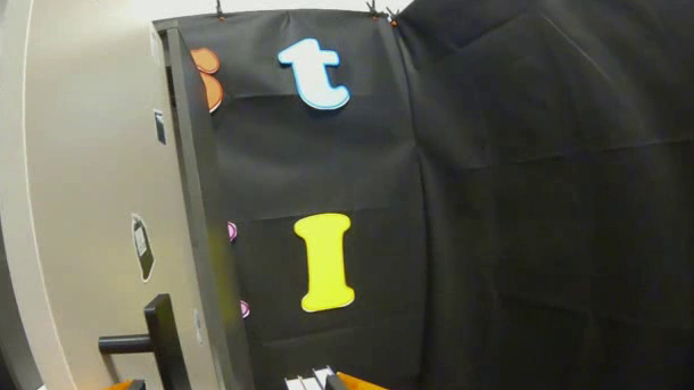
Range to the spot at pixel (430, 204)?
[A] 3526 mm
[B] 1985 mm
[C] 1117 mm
C

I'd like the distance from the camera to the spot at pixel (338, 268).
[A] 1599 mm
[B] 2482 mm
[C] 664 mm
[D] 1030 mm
D

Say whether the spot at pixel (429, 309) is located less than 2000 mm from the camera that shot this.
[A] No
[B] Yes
B

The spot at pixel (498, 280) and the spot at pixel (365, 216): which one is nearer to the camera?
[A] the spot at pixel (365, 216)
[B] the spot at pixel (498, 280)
B

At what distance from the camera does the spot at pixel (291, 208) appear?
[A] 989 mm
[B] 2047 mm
A

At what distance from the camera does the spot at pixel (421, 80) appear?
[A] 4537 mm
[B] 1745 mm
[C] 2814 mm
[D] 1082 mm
D

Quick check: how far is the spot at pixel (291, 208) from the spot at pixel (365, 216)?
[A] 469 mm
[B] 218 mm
B

